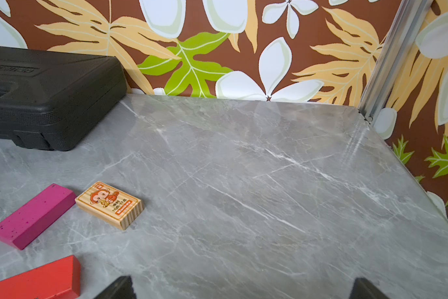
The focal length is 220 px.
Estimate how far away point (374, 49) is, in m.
0.434
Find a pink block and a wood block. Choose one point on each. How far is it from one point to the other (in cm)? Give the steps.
Pink block: pixel (37, 214), depth: about 20.8 cm
Wood block: pixel (27, 294), depth: about 16.0 cm
Gap across the image: about 5.7 cm
Depth gap = 20.8 - 16.0 = 4.8 cm
Total distance = sqrt(gap across the image^2 + depth gap^2) = sqrt(5.7^2 + 4.8^2) = 7.5 cm
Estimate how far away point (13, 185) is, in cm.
25.0
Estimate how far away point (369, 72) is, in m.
0.463
